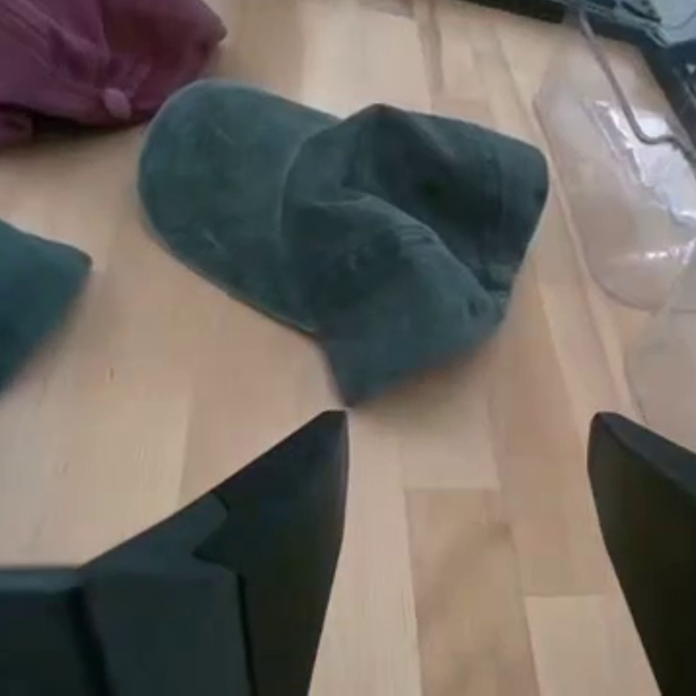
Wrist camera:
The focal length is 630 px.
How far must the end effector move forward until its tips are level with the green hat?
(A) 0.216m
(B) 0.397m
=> A
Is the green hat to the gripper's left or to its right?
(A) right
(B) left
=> B
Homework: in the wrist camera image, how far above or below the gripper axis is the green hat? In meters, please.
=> 0.012m up
